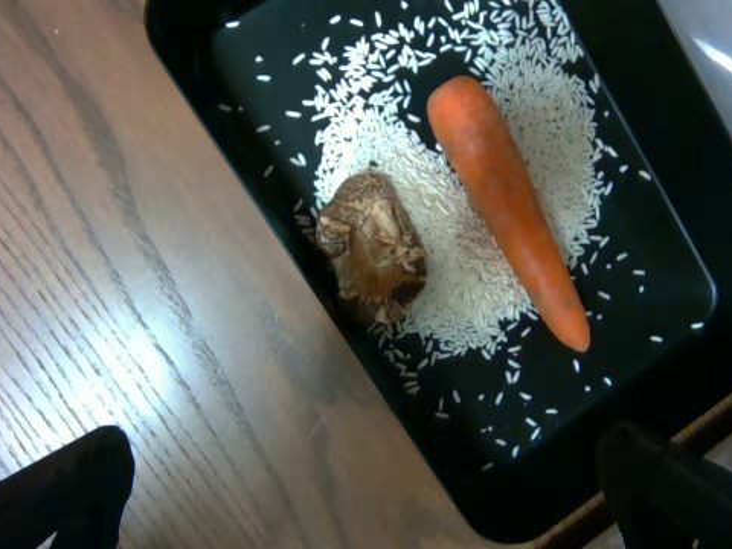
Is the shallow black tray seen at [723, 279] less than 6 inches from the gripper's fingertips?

No

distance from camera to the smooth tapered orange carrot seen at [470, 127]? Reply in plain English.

That's 8.2 inches.

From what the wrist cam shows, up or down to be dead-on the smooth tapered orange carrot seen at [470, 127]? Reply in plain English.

The answer is up.

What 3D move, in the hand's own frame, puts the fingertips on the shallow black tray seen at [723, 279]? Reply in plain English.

The gripper should go 7.2 inches to the right, 1.6 inches down and 6.1 inches forward.

